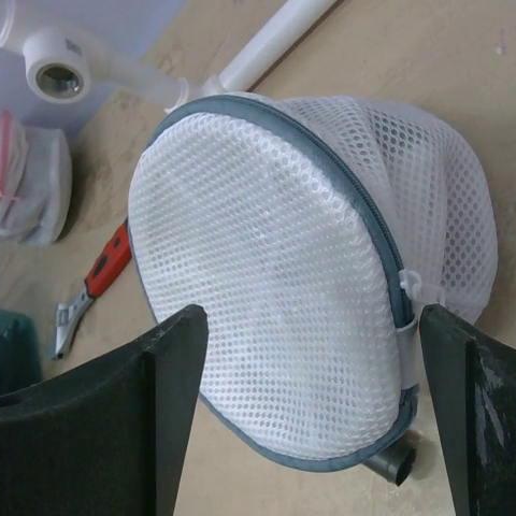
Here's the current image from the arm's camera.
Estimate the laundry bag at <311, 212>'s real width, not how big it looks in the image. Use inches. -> 6.9
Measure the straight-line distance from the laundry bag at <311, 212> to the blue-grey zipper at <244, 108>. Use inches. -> 1.7
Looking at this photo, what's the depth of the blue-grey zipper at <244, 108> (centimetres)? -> 16.0
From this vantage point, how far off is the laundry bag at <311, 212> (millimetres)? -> 154
